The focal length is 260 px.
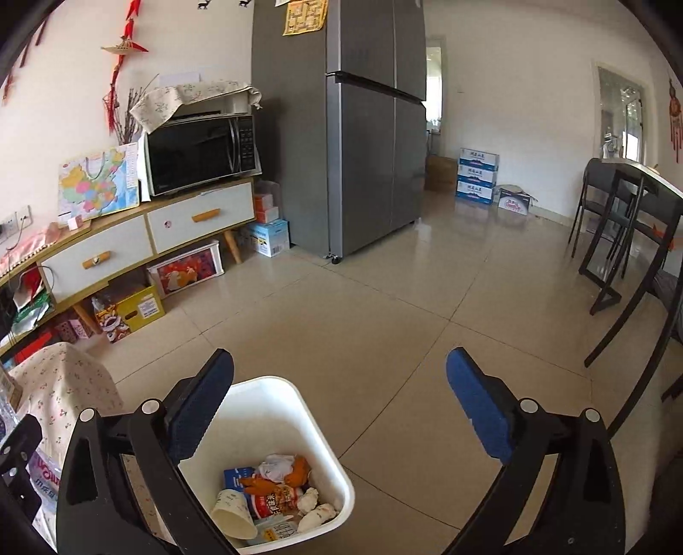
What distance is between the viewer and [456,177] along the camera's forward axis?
2.446 meters

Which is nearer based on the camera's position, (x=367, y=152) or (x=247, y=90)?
(x=247, y=90)

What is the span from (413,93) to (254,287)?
4.254ft

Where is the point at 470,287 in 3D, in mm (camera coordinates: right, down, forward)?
(538, 38, 1007)

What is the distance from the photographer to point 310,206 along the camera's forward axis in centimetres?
112.1

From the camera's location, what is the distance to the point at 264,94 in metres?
1.008

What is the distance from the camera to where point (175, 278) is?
3.115ft

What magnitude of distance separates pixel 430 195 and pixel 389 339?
2.105m

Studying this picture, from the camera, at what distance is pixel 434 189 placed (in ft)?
8.707

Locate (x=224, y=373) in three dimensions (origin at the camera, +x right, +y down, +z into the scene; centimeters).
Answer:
(-4.6, 3.7, 9.1)

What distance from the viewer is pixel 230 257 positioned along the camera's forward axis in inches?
48.52

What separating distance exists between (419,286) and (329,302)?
369mm

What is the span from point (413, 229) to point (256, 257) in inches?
37.31

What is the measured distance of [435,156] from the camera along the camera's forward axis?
8.452 ft

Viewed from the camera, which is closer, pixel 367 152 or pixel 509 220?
pixel 367 152

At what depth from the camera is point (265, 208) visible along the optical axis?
1.181 metres

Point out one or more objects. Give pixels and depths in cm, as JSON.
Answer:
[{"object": "microwave", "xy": [200, 150], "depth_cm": 78.4}, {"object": "white trash bin", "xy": [267, 420], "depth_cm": 35.3}, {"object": "grey fridge", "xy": [363, 127], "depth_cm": 95.4}]

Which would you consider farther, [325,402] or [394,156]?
[394,156]
